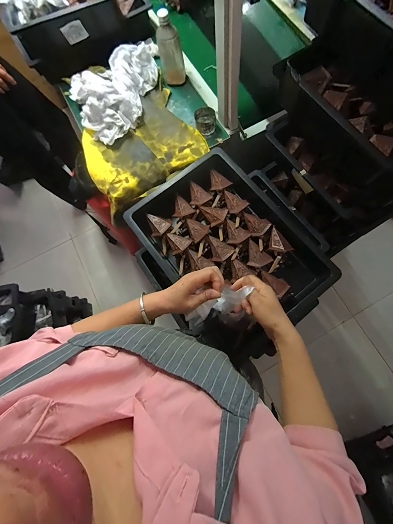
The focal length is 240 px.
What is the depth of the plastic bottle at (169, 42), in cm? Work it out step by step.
Endpoints: (162, 8), (176, 86)
Physical span ≈ 24.6 cm
Span in the image = √((176 − 162)² + (86 − 8)²) = 79 px
Distance = focal length × physical span ÷ span in the image = 240 × 24.6 ÷ 79 = 74.7 cm
